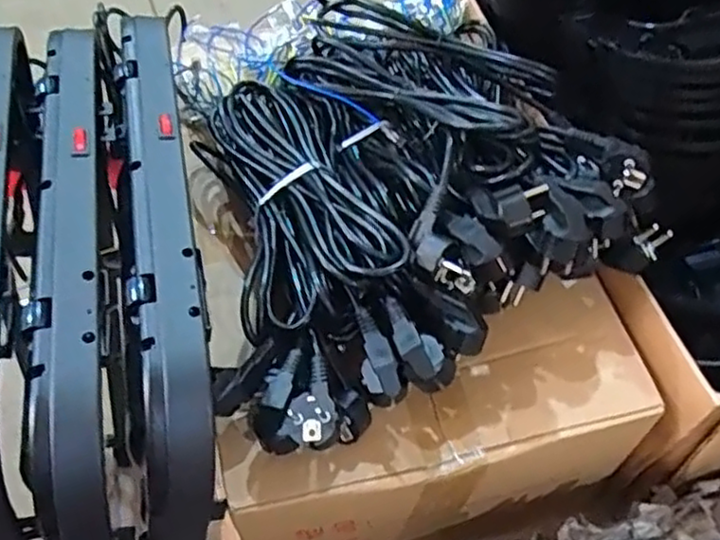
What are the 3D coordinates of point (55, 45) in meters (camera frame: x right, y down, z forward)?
(-0.268, -0.197, 0.604)

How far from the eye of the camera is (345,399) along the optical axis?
1.659 feet

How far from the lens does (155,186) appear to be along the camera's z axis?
52.2cm

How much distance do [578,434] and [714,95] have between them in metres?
0.31

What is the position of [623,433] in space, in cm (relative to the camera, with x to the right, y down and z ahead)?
(20.3, 12.6, 54.5)

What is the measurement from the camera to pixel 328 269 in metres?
0.54

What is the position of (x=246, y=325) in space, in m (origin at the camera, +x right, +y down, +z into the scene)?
(-0.087, 0.043, 0.535)

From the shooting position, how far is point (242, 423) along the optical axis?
0.53 meters

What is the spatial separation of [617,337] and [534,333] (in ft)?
0.21

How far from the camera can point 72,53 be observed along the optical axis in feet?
1.95

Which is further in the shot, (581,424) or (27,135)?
(27,135)

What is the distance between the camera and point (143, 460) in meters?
0.45

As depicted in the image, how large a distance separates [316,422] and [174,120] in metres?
0.27

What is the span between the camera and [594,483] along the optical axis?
638mm

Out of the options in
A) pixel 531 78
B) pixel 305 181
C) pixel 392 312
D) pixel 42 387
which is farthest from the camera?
pixel 531 78

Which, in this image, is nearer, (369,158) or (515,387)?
(515,387)

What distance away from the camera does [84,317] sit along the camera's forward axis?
0.45 m

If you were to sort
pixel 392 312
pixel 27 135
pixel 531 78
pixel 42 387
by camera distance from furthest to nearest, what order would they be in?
pixel 27 135
pixel 531 78
pixel 392 312
pixel 42 387

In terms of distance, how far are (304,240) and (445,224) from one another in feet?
0.38

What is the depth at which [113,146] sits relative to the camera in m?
0.78

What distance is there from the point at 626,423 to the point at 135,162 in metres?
0.42

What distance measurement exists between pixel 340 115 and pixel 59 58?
0.825 feet

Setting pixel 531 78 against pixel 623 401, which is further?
pixel 531 78
